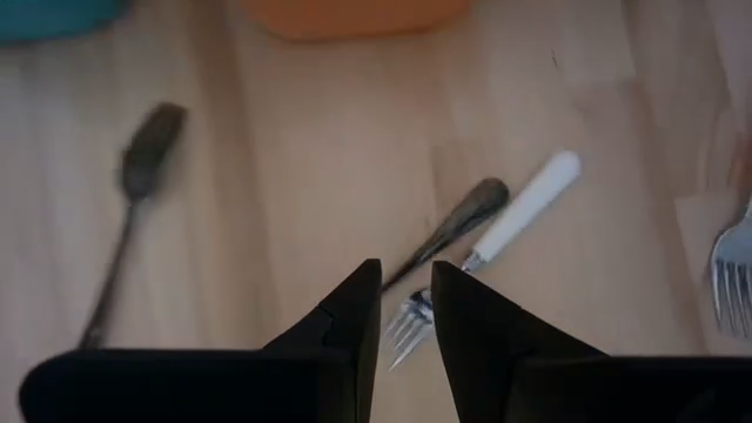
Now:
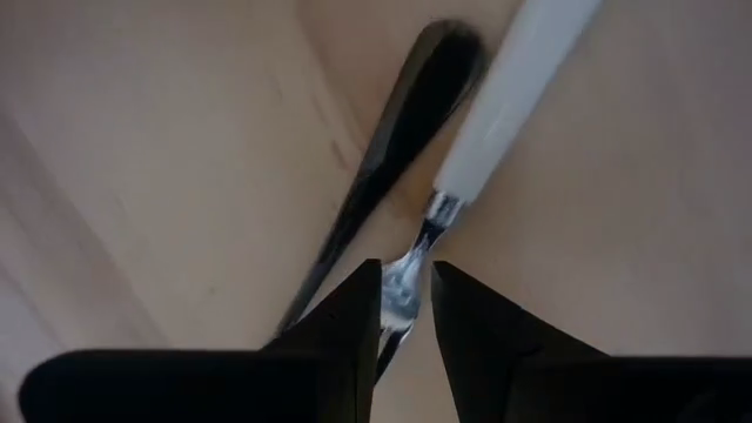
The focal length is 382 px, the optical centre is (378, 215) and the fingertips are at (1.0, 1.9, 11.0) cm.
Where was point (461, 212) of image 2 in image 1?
[480, 264]
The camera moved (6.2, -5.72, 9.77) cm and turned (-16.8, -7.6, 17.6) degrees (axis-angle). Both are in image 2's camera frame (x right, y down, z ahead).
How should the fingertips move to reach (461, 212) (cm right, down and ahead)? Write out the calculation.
In image 1: (480, 264)
Lens distortion: small
Corrected for the turn = (480, 264) rotated by (16.8, 7.6, -17.6) degrees = (532, 109)
Parallax in y = 109 − 212 = -103 px
Pixels from centre = 109 − 215 = -106 px
Depth = (focal length × move down − pixels from centre × move ahead) ÷ parallax = (382 × (-5.72) − (-106) × 9.77) ÷ (-103) = (-2185.04 − (-1035.62)) ÷ (-103) = -1149.42 ÷ (-103) = 11.2 cm
Right of the camera = (x − centre x) × depth ÷ focal length = (461 − 378) × 11.2 ÷ 382 = 2.4 cm
Down from the camera = (y − centre y) × depth ÷ focal length = (212 − 215) × 11.2 ÷ 382 = -0.1 cm
Offset = (right, down, depth) − fingertips = (2.4, -0.1, 11.2) − (1.0, 1.9, 11.0) = (1.4, -2.0, 0.2) cm
Between the fingers? maybe
